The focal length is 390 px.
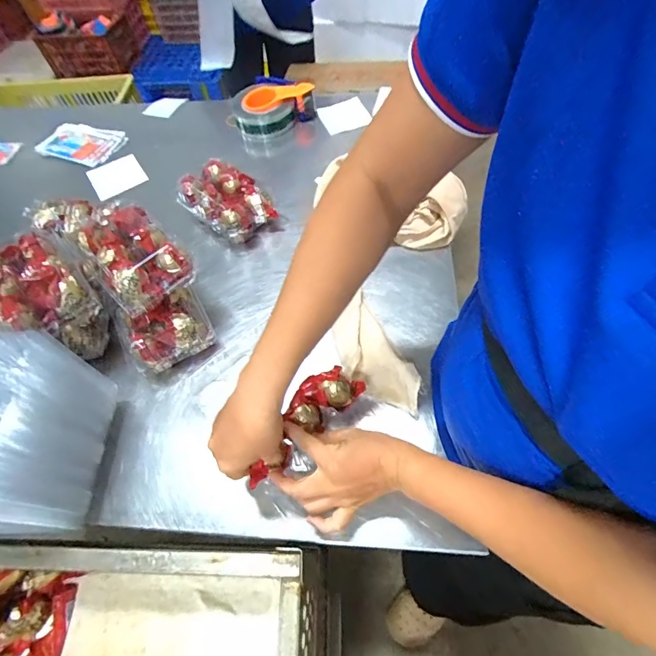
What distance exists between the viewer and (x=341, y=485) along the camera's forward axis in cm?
38.7

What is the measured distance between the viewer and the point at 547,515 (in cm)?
28.8

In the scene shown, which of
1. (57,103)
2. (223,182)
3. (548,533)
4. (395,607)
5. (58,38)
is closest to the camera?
(548,533)

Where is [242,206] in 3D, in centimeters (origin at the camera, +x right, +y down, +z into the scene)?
(-13.9, -19.6, 62.6)

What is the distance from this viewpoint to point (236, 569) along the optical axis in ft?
1.227

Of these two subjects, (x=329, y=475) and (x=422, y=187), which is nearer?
(x=422, y=187)

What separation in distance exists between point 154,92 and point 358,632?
2302 mm

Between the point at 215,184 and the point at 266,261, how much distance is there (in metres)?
0.159

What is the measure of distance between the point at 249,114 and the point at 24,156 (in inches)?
19.27

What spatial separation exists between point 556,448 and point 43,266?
59.4cm

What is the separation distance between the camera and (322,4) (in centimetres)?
153.7

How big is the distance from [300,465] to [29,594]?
381 millimetres

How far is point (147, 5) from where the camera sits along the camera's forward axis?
1.729m

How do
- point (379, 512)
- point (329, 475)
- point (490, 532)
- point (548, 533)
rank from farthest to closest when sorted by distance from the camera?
1. point (379, 512)
2. point (329, 475)
3. point (490, 532)
4. point (548, 533)

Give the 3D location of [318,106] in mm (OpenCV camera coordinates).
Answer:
(-21, -476, 833)

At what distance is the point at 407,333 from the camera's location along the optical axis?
56.5 cm

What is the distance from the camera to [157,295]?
49.9 cm

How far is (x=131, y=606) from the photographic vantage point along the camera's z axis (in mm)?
498

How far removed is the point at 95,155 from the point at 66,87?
489 millimetres

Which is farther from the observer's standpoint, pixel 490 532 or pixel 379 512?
pixel 379 512

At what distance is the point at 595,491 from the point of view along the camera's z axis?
0.281 metres

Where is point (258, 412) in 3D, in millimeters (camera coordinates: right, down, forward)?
(-61, 74, 339)
